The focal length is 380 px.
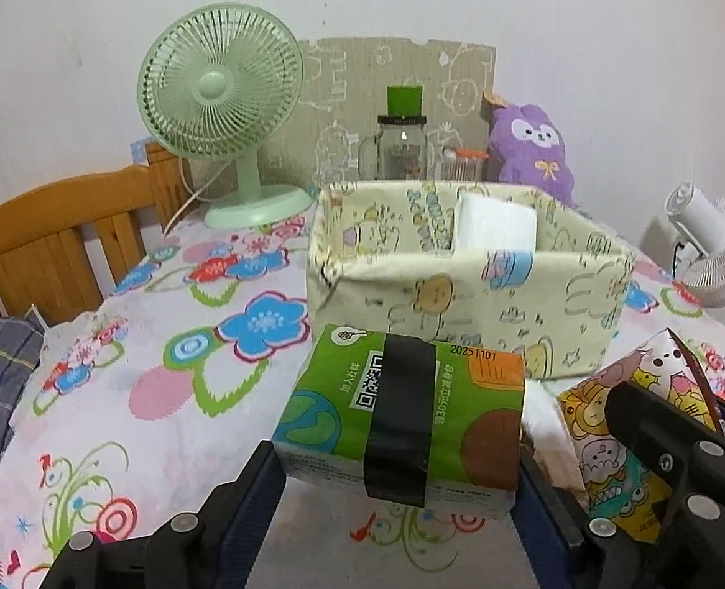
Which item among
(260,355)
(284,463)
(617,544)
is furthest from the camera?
(260,355)

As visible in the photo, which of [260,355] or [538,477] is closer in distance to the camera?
[538,477]

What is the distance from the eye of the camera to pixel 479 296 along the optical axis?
193 millimetres

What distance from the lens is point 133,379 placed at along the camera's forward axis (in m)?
0.26

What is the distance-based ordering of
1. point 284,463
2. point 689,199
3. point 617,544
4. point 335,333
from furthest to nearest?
point 689,199 → point 335,333 → point 284,463 → point 617,544

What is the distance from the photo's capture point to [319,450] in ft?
0.33

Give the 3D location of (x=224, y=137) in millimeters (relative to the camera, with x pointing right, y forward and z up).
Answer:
(-176, 438, 204)

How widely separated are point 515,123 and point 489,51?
0.16 m

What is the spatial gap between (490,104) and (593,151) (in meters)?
0.26

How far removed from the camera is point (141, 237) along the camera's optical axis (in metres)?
0.70

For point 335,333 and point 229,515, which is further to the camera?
point 335,333

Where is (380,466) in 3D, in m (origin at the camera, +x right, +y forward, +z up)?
(0.005, 0.096, -0.047)

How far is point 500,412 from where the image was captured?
105 millimetres

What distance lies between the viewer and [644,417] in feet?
0.26

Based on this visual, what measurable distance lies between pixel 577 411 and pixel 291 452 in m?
0.09

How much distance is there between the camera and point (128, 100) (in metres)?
0.56

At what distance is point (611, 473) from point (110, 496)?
0.831ft

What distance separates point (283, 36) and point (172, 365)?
15.41 inches

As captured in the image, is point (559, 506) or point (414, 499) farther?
point (414, 499)

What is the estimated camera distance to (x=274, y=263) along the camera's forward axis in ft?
1.37

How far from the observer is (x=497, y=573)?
0.433 feet

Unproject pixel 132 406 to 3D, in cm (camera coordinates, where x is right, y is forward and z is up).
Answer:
(-17.1, 23.5, -7.5)

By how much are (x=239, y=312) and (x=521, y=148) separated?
1.643 feet
